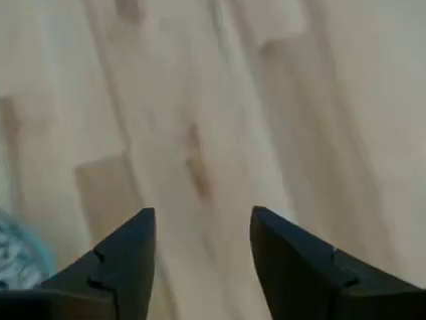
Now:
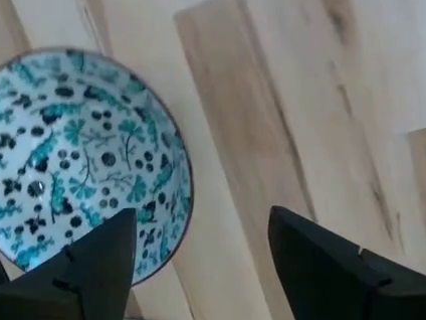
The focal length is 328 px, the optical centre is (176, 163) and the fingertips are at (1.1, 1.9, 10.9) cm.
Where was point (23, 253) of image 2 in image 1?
out of view
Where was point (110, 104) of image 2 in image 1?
[9, 235]
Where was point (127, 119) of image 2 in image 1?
[21, 251]
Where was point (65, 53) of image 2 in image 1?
out of view
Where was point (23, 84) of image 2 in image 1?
out of view
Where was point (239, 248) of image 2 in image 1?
out of view
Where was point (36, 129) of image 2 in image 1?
out of view
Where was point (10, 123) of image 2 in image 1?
out of view
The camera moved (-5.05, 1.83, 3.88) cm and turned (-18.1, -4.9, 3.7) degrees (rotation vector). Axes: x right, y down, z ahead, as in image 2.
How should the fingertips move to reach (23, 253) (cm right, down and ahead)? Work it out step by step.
In image 1: out of view, so can't triangulate
Estimated depth ≈ 18.6 cm
Right of the camera = (x − centre x) × depth ÷ focal length = (23 − 176) × 18.6 ÷ 328 = -8.7 cm
Down from the camera = (y − centre y) × depth ÷ focal length = (253 − 163) × 18.6 ÷ 328 = 5.1 cm
Offset = (right, down, depth) − fingertips = (-8.7, 5.1, 18.6) − (1.1, 1.9, 10.9) = (-9.8, 3.2, 7.7) cm
Between the fingers? no
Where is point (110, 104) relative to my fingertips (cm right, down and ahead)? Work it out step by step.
In image 1: (9, 235)
Lens distortion: small
Corrected for the turn = (9, 235) rotated by (18.1, 4.9, -3.7) degrees = (48, 139)
Parallax in x = 48 − 110 = -62 px
Pixels from centre = 48 − 176 = -128 px
Depth = (focal length × move right − pixels from centre × move ahead) ÷ parallax = (328 × (-5.05) − (-128) × 3.88) ÷ (-62) = (-1656.4 − (-496.64)) ÷ (-62) = -1159.76 ÷ (-62) = 18.7 cm
Right of the camera = (x − centre x) × depth ÷ focal length = (110 − 176) × 18.7 ÷ 328 = -3.8 cm
Down from the camera = (y − centre y) × depth ÷ focal length = (104 − 163) × 18.7 ÷ 328 = -3.4 cm
Offset = (right, down, depth) − fingertips = (-3.8, -3.4, 18.7) − (1.1, 1.9, 10.9) = (-4.9, -5.3, 7.8) cm
Between the fingers? no
